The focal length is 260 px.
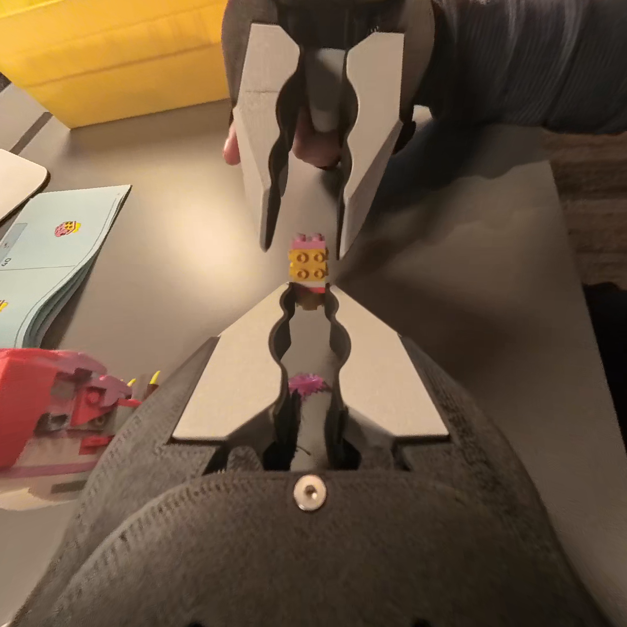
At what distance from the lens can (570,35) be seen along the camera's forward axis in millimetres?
177

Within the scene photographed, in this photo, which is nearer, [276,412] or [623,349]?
[276,412]

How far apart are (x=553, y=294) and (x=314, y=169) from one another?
198 millimetres

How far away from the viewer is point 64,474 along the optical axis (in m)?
0.10

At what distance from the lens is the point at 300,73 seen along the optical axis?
12.2cm

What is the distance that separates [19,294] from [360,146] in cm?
27.8

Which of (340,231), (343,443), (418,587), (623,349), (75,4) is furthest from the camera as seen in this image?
(75,4)

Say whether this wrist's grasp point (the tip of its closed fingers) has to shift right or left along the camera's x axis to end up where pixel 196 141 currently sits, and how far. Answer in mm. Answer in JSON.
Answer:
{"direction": "left", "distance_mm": 126}

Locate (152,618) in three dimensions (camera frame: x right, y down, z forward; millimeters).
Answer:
(-23, 43, 37)

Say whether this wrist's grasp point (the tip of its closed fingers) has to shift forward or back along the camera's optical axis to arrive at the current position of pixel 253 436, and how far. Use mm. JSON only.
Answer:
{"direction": "back", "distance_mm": 86}

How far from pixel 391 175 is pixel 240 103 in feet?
0.46

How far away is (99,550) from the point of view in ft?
0.14

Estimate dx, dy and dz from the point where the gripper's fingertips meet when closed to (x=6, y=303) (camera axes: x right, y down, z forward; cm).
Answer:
(-23.7, 0.8, 5.1)

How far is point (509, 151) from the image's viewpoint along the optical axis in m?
0.20

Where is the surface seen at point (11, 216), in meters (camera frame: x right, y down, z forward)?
(-0.324, -0.104, 0.282)

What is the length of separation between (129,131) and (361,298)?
0.36 m

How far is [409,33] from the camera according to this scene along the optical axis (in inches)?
4.66

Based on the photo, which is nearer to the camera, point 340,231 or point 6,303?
point 340,231

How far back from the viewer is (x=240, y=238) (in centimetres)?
21.4

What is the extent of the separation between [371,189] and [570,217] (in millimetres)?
1189

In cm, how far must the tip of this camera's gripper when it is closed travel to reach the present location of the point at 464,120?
20.8

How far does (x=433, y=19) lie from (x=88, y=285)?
0.28 meters

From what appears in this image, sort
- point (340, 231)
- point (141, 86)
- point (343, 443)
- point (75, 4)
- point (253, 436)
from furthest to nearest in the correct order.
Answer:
point (141, 86) → point (75, 4) → point (343, 443) → point (340, 231) → point (253, 436)

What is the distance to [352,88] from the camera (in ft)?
0.39

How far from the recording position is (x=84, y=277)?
0.736 feet

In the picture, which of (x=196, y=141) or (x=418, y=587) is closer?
(x=418, y=587)

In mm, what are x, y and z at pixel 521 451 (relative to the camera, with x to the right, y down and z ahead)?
(99, 66, 126)
